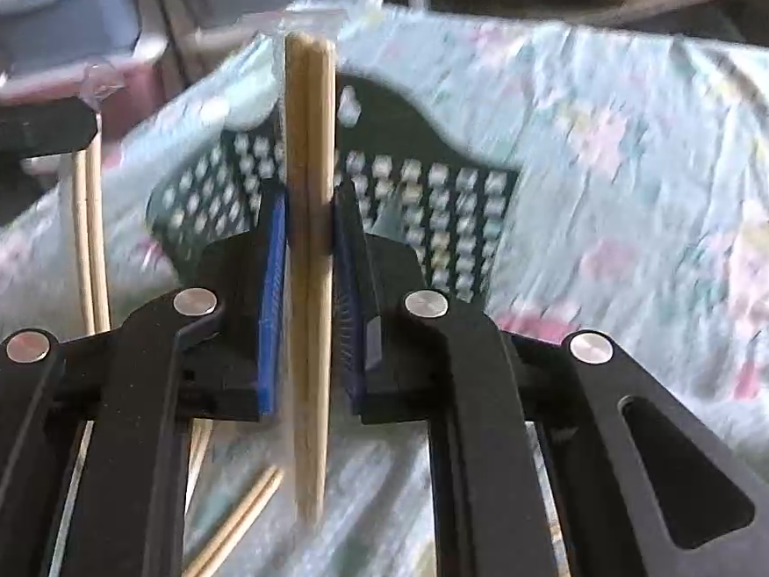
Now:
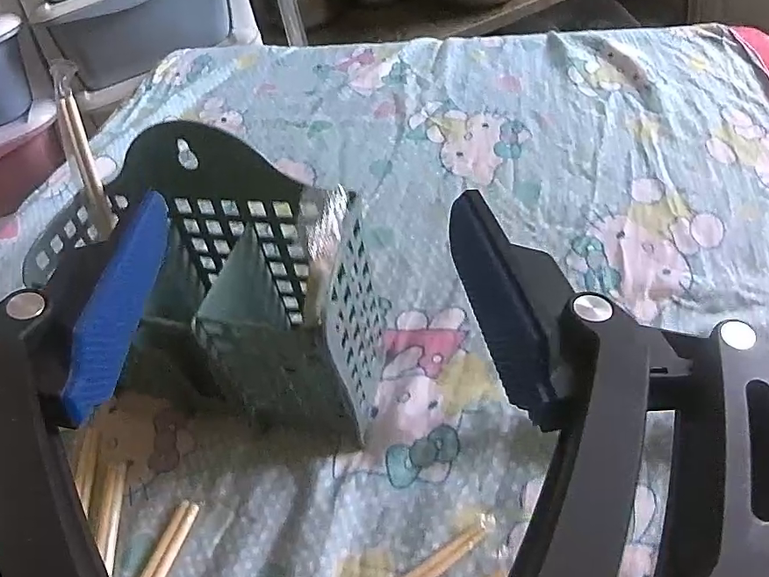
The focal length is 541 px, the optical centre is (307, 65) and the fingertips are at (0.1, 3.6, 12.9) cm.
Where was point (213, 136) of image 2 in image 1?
[379, 93]
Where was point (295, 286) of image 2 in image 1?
[426, 258]
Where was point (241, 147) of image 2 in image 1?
[408, 109]
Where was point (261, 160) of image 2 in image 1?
[426, 124]
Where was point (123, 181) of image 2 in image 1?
[271, 127]
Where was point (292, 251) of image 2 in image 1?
[435, 222]
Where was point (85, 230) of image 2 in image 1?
[216, 172]
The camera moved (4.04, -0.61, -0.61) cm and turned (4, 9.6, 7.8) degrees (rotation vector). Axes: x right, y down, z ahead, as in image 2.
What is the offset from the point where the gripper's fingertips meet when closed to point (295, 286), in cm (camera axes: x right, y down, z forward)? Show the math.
Match in image 1: (426, 258)
Lens distortion: too large to triangulate
Depth by eye ≈ 28.2 cm
Right of the camera ≈ -0.7 cm
Down from the camera ≈ 12.2 cm
Offset = (right, down, depth) - fingertips = (-0.7, 12.2, 28.2) - (0.1, 3.6, 12.9) = (-0.8, 8.6, 15.3) cm
Would the fingertips close on that exact spot? no
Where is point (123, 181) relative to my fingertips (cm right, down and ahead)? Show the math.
Match in image 1: (271, 127)
Lens distortion: too large to triangulate
Depth by eye ≈ 29.1 cm
Right of the camera ≈ -10.5 cm
Down from the camera ≈ 6.6 cm
Offset = (right, down, depth) - fingertips = (-10.5, 6.6, 29.1) - (0.1, 3.6, 12.9) = (-10.6, 3.0, 16.2) cm
Would the fingertips close on that exact spot? no
